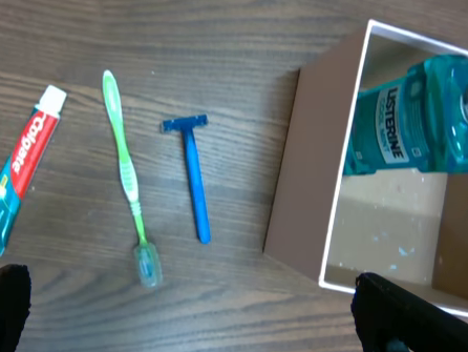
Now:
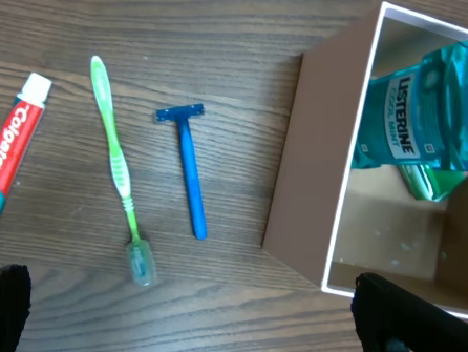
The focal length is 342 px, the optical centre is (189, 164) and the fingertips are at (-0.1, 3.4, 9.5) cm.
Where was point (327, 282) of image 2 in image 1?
[324, 277]
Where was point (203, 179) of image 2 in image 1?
[207, 186]
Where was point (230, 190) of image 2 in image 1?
[232, 196]
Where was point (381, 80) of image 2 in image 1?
[372, 91]
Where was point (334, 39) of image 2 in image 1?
[327, 55]
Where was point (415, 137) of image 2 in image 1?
[403, 142]
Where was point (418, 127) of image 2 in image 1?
[405, 133]
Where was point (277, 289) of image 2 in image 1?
[278, 293]
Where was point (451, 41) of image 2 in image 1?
[432, 55]
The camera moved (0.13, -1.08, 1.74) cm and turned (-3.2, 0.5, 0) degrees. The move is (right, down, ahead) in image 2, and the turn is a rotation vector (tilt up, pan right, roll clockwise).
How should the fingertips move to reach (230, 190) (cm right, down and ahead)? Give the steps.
Same point in image 1: (232, 196)
Lens distortion: small
Corrected for the turn = (232, 196) rotated by (3.2, -0.5, 0) degrees = (229, 177)
Disparity in y = 177 − 190 = -13 px
Pixels from centre = 177 − 164 = 13 px
Depth = (focal length × move down − pixels from centre × move ahead) / disparity = (342 × (-1.08) − 13 × 1.74) / (-13) = (-369.36 − 22.62) / (-13) = -391.98 / (-13) = 30.2 cm
Right of the camera = (x − centre x) × depth / focal length = (230 − 189) × 30.2 / 342 = 3.6 cm
Down from the camera = (y − centre y) × depth / focal length = (190 − 164) × 30.2 / 342 = 2.3 cm
From the fingertips = (right, down, depth) − fingertips = (3.6, 2.3, 30.2) − (-0.1, 3.4, 9.5) = (3.7, -1.1, 20.7) cm
Between the fingers? no
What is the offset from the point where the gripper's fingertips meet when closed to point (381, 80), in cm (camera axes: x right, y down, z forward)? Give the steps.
Same point in image 1: (372, 91)
Lens distortion: small, but the point shifts too little to triangulate reliably
Depth ≈ 24.7 cm
Right of the camera ≈ 14.0 cm
Down from the camera ≈ -6.2 cm
From the fingertips = (right, down, depth) − fingertips = (14.0, -6.2, 24.7) − (-0.1, 3.4, 9.5) = (14.1, -9.6, 15.2) cm
Between the fingers? no
